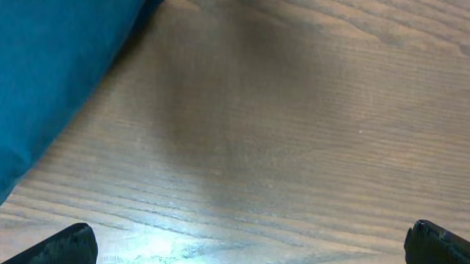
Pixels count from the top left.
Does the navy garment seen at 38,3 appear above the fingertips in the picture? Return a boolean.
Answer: true
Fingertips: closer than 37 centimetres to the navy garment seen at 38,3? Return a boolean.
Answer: true
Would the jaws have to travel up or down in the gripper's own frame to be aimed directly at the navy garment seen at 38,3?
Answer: up
